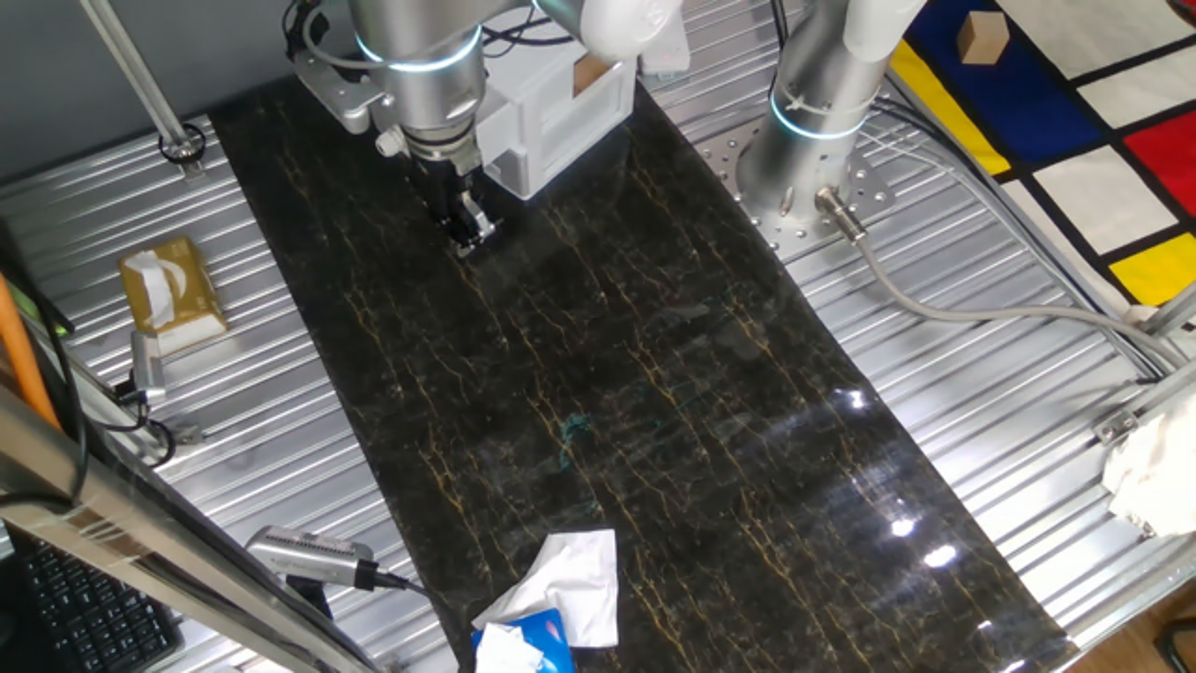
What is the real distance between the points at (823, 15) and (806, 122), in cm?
14.8
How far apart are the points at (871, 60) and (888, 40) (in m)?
0.03
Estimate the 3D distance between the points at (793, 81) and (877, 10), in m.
0.16
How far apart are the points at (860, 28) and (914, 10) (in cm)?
6.6
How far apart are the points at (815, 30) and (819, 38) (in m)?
0.009
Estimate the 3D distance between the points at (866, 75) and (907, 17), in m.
0.08
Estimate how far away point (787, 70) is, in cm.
104.0
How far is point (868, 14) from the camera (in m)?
0.89
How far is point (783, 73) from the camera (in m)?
1.05
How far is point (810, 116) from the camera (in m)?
1.05
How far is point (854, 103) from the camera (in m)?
1.03
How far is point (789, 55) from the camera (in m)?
1.03
